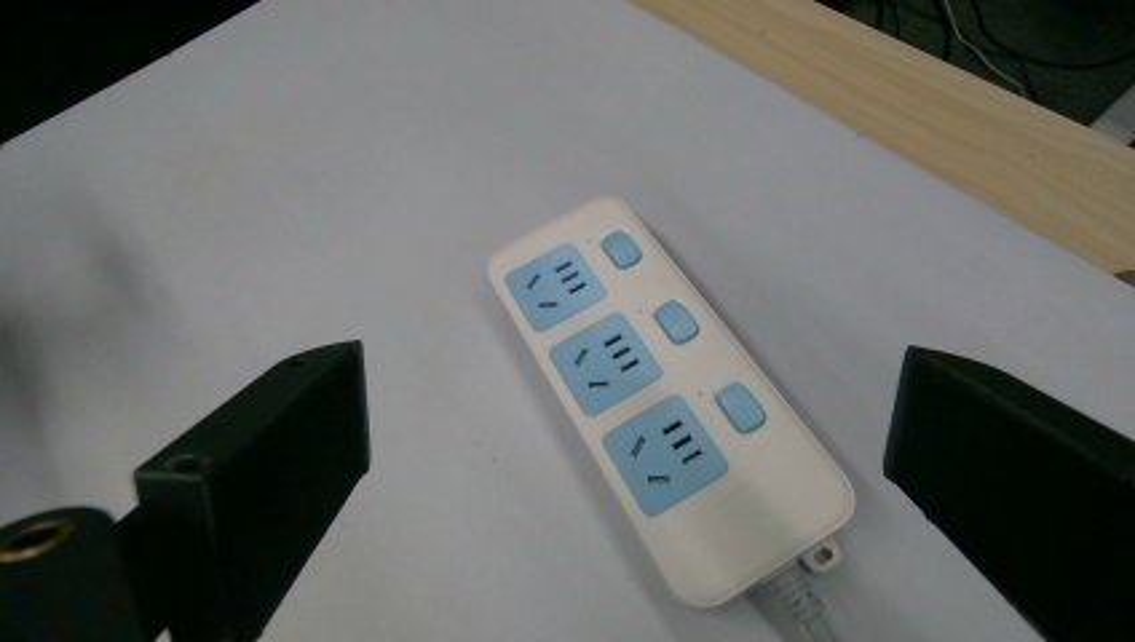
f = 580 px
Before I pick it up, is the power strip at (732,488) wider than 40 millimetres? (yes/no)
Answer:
yes
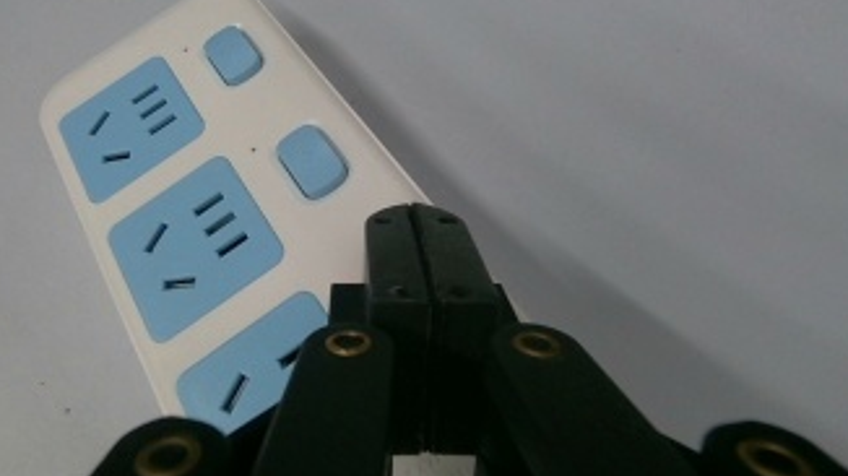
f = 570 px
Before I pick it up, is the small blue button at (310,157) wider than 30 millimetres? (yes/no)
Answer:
no
